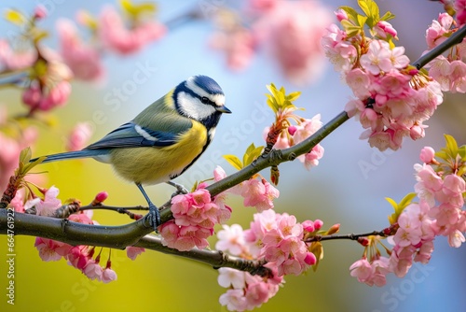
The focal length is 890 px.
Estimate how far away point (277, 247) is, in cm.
42.9
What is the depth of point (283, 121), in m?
0.41
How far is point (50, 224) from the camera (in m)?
0.42
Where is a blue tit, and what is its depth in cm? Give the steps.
Location: (160, 136)
Opposite edges: (32, 161), (224, 95)
Size in pixels = sqrt((224 - 32)**2 + (161 - 95)**2) = 203 px
Actual size ~ 12.0 cm
Depth = focal length * actual size / size in pixels = 890 * 12.0 / 203 = 52.6 cm
